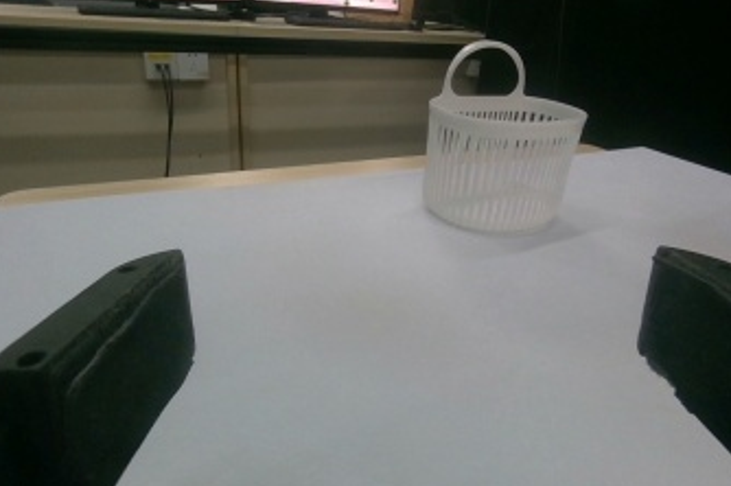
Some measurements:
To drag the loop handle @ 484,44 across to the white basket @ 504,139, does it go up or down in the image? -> down
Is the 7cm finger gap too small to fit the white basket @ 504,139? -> Yes.
